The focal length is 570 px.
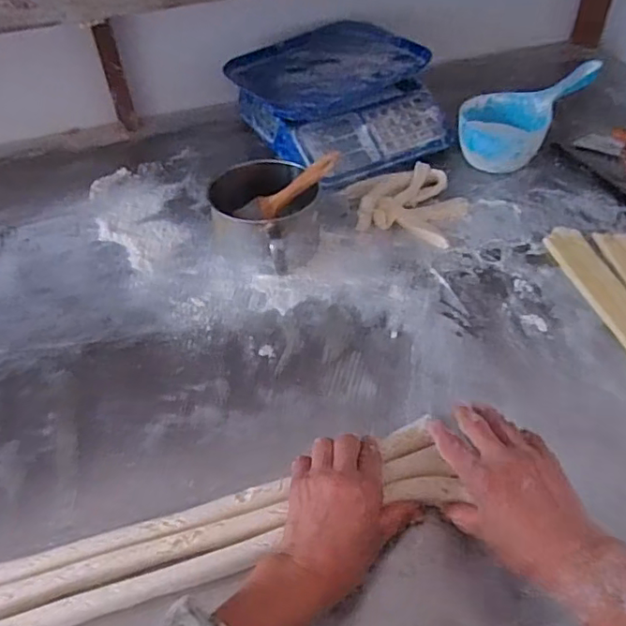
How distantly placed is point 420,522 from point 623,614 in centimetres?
17.7

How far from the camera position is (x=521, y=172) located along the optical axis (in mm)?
883

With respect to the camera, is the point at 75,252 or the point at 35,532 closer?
the point at 35,532

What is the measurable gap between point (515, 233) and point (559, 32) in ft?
3.094

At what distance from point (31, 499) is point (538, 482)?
444mm

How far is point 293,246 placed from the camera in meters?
0.688

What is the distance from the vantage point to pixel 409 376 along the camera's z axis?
618 mm

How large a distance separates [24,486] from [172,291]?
286mm

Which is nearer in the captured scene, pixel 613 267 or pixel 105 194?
pixel 613 267

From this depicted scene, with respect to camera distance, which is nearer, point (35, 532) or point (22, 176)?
point (35, 532)

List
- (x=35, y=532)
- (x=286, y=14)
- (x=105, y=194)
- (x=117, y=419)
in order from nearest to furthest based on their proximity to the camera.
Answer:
(x=35, y=532) → (x=117, y=419) → (x=105, y=194) → (x=286, y=14)

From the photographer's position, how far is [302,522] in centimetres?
45.4

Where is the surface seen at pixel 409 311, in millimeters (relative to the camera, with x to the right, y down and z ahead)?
(116, -2, 686)

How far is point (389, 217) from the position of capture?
2.608ft

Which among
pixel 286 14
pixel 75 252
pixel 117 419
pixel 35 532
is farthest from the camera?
pixel 286 14

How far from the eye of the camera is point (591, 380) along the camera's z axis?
594 millimetres

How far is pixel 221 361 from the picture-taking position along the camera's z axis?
638 millimetres

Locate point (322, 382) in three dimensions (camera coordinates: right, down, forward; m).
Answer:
(0.011, 0.076, 0.616)

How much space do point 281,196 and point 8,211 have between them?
45.5 cm

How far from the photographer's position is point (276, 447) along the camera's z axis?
551 millimetres

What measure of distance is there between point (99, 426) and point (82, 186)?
49.4 centimetres

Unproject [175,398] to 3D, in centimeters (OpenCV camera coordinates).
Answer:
(-14.4, 9.0, 59.8)

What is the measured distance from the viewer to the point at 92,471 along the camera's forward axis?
0.545 m
